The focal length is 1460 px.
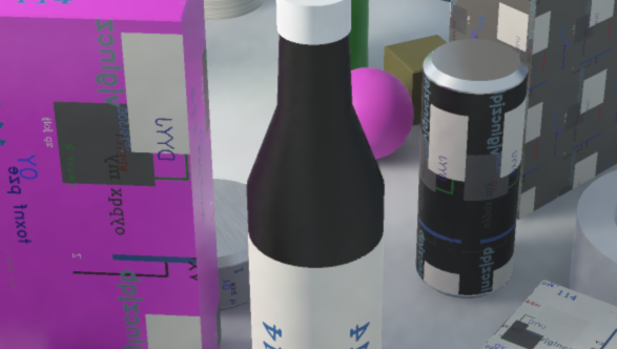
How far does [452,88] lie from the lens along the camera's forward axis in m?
0.719

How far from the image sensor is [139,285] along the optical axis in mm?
676

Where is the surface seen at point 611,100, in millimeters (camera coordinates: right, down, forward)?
(180, -44, 866)

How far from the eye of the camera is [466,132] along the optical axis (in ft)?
2.393

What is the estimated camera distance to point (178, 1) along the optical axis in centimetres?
61.4

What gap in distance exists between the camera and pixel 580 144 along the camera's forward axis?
86.3cm

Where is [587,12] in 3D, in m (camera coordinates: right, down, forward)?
(0.155, -0.090, 0.811)

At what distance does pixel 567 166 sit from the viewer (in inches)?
33.95

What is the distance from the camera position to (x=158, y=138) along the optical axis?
63.2cm

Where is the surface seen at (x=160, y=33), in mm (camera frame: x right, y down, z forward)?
(-61, -59, 604)

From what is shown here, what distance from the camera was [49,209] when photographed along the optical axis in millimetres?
657

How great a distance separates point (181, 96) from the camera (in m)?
0.620

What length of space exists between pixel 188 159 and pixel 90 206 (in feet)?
0.174
